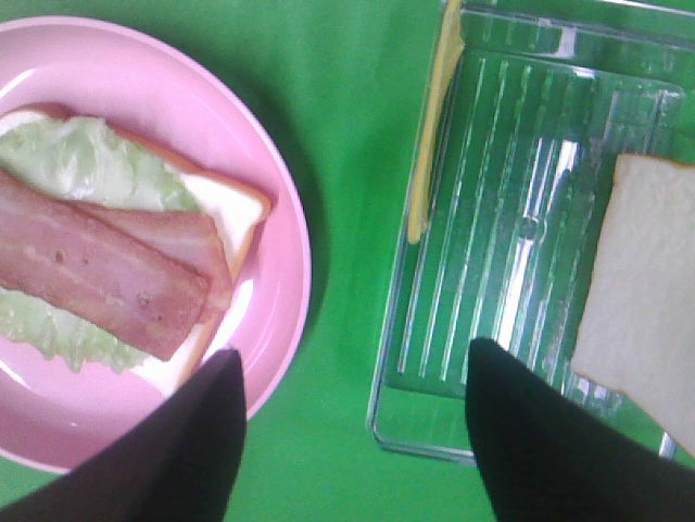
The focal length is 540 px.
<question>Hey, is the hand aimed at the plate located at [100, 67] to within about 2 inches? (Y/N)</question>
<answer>N</answer>
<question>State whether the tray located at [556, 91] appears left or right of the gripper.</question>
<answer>right</answer>
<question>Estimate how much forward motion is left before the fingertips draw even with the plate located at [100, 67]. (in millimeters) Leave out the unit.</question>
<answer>167</answer>
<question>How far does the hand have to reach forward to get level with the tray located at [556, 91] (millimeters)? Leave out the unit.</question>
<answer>170</answer>
